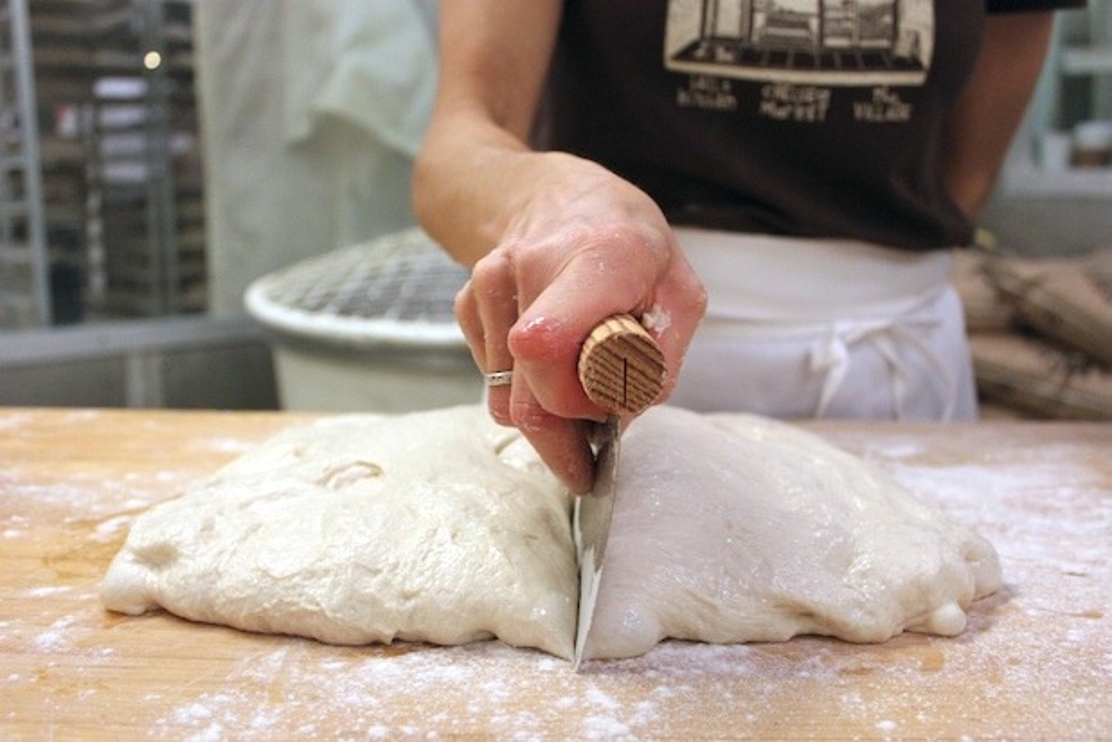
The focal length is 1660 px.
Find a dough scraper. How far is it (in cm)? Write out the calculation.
Position in the image: (621, 395)
Opposite edges: (578, 669), (628, 316)
Size in the image = √((628 - 578)² + (669 - 316)²) = 357 px
True size ≈ 11.5 cm
Distance = focal length · true size / size in the image = 1660 · 11.5 / 357 = 53.5 cm
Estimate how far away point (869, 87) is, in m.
0.764
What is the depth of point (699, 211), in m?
0.785
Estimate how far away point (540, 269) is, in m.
0.561
